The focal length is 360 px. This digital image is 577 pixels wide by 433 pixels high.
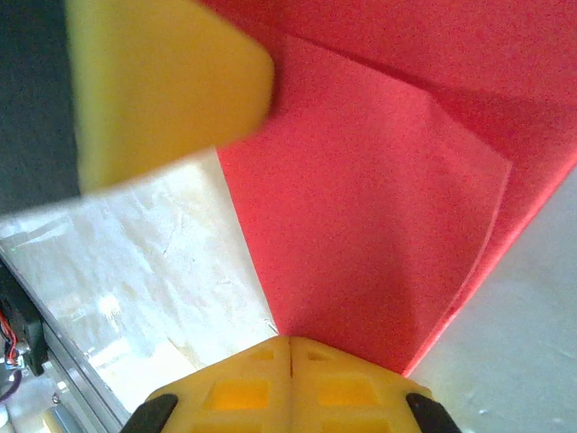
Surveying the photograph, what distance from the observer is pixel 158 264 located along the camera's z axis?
0.13 meters

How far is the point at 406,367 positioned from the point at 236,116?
61mm

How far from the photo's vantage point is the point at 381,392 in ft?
0.21

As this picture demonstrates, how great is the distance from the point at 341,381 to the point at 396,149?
46 millimetres

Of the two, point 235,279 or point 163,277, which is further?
point 163,277

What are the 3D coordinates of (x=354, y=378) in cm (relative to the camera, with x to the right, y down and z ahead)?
(1.3, 3.2, 7.0)

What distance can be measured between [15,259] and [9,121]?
0.29 metres

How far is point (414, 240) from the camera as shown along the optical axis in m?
0.07

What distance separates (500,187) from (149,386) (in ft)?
0.56

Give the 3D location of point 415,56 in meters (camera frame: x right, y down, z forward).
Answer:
(0.020, -0.025, 0.057)

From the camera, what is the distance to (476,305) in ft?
0.20

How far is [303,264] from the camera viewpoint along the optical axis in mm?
83

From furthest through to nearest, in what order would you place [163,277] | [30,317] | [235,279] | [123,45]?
[30,317] → [163,277] → [235,279] → [123,45]

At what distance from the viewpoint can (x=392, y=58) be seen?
0.194 feet

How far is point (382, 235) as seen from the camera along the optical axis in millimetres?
69

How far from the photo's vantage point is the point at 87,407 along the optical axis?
25.2 cm

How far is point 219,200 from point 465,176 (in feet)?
0.20

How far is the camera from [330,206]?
74 millimetres

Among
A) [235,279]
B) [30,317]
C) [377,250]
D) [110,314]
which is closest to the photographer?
[377,250]

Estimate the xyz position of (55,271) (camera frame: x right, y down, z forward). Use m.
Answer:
(-0.143, 0.033, 0.217)

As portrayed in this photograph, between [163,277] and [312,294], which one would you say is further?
[163,277]

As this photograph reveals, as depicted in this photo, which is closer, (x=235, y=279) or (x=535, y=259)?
(x=535, y=259)
